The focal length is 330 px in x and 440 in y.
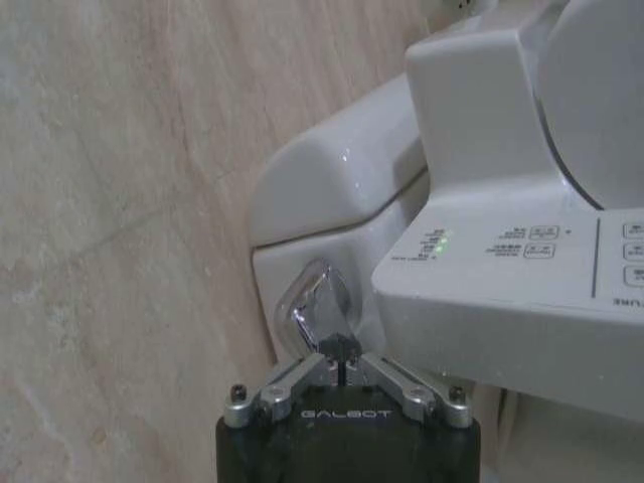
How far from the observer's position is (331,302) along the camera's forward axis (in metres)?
0.25

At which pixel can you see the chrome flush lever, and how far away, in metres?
(320, 307), 0.242 metres
